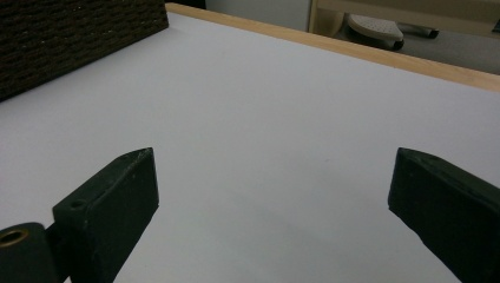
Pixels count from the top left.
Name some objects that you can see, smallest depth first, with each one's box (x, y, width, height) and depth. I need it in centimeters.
dark brown woven basket: [0, 0, 169, 101]; 35.2 cm
office chair base: [348, 14, 55, 27]; 166.1 cm

